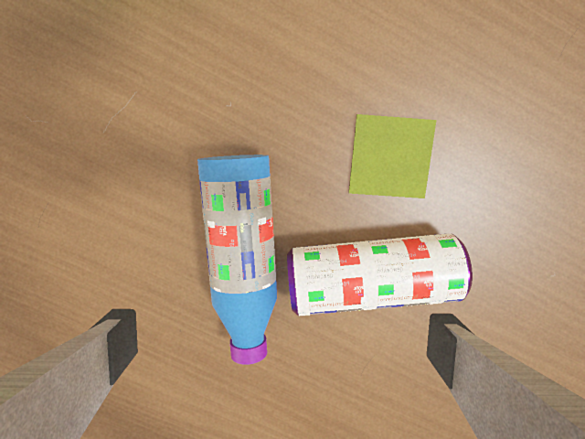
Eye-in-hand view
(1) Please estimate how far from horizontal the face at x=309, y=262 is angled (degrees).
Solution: 52 degrees
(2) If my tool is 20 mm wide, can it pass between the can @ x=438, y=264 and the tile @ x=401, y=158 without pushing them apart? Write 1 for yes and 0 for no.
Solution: 1
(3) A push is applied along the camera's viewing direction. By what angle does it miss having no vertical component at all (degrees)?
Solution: 77 degrees
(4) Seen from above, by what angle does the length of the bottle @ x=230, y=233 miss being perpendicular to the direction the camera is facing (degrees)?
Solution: 87 degrees
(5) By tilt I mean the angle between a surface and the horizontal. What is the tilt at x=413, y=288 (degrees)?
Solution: 7 degrees
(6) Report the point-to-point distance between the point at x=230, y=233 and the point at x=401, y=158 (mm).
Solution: 148 mm
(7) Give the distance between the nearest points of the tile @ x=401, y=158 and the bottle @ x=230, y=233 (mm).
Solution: 65 mm
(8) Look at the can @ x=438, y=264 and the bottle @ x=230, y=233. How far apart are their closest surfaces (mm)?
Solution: 10 mm
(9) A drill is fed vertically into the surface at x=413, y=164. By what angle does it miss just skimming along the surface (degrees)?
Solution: 90 degrees
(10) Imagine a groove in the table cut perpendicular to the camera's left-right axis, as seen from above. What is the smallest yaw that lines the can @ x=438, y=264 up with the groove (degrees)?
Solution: 86 degrees
